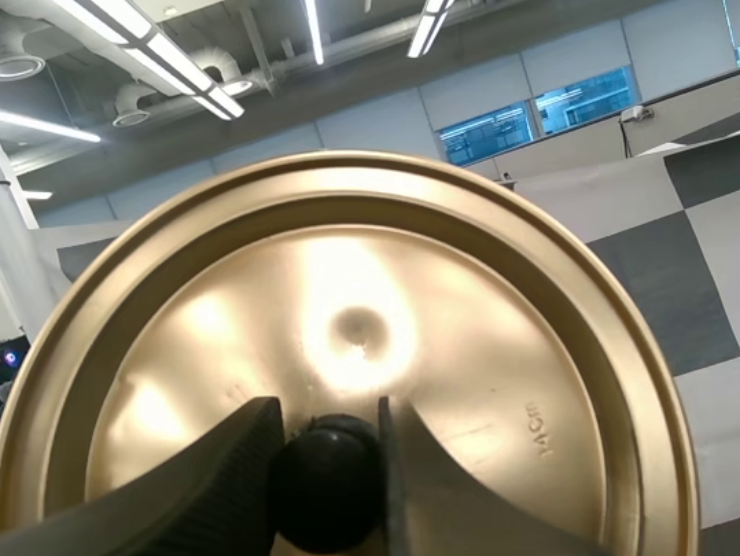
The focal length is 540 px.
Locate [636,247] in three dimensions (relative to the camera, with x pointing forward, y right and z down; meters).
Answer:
(0.535, 0.273, -0.031)

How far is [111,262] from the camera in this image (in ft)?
0.463

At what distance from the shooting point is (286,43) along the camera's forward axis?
429.0cm

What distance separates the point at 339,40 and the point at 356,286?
15.542 feet

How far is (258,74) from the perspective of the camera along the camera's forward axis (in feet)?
14.380

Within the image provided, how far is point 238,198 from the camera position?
14.3cm

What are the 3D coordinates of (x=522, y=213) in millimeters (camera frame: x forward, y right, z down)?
(137, 39, -17)

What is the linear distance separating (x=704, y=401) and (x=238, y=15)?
3.898m

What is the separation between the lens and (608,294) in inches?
5.21

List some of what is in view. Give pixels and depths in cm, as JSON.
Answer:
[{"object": "lid", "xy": [490, 339], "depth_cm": 14.2}]

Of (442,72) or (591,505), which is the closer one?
(591,505)

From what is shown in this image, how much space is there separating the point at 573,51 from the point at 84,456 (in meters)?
5.279

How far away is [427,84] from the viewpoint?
483.2 cm

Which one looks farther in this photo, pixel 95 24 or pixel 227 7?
pixel 227 7

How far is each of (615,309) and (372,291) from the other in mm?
63

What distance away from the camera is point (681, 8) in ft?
14.735

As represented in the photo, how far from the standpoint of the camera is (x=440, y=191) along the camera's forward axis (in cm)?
13.9

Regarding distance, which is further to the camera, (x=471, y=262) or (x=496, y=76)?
(x=496, y=76)
